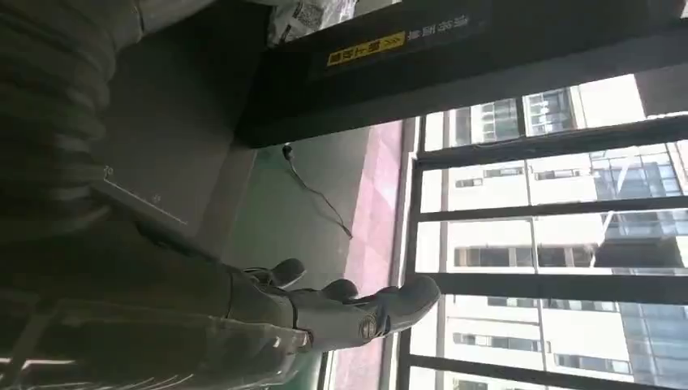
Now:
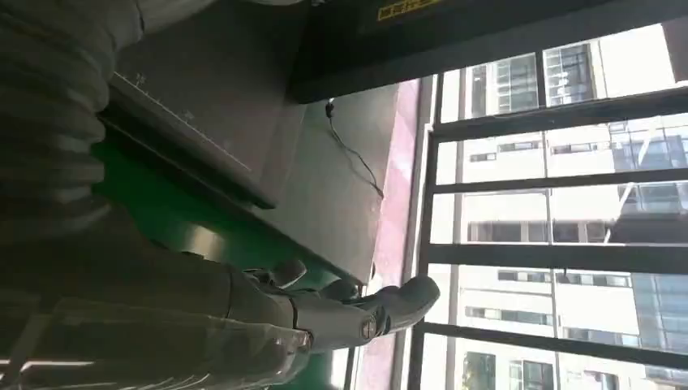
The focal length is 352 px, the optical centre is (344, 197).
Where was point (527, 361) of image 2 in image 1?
[519, 388]
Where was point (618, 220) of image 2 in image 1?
[602, 245]
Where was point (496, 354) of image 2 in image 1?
[488, 383]
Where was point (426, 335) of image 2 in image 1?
[412, 368]
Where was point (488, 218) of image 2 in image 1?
[475, 244]
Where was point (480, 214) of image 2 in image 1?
[467, 239]
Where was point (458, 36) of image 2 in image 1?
[403, 85]
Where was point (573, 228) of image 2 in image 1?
[559, 252]
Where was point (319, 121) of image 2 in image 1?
[277, 162]
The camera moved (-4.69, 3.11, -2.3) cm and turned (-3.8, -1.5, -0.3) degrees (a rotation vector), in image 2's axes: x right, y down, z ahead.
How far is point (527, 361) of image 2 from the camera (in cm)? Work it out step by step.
Same point in image 1: (519, 388)
Lens distortion: small
With the camera's turn undone = (519, 388) rotated by (3.8, 1.5, 0.3) degrees = (524, 362)
Parallax in x = 524 - 527 = -3 px, too small to triangulate
Depth by eye ≈ 211.3 cm
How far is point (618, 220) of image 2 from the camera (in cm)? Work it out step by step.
Same point in image 1: (602, 245)
Lens distortion: small
With the camera's turn undone = (602, 245) rotated by (3.8, 1.5, 0.3) degrees = (614, 223)
Parallax in x = 614 - 618 = -4 px, too small to triangulate
Depth by eye ≈ 226.8 cm
